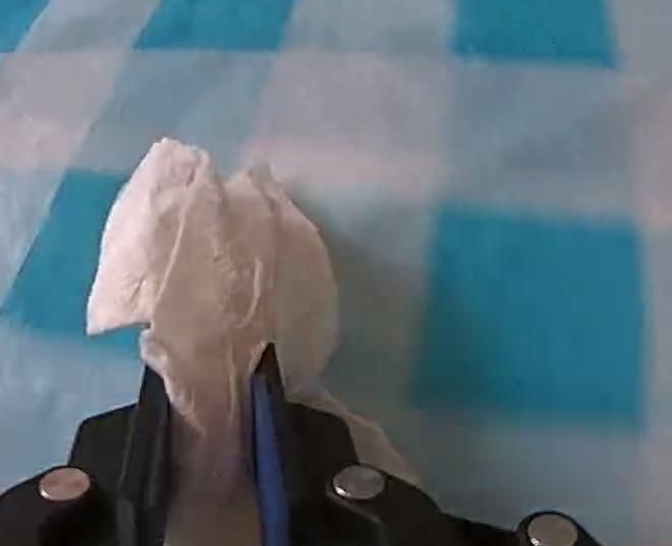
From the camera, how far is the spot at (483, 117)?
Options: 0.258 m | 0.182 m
0.182 m

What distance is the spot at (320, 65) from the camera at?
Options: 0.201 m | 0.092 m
0.201 m

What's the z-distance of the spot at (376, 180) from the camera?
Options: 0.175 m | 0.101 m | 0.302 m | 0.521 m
0.175 m

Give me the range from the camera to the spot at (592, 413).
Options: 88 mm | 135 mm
135 mm

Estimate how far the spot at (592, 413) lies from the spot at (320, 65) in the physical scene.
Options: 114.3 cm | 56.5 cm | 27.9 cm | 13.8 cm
13.8 cm

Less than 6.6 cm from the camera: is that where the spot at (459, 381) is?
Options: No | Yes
No

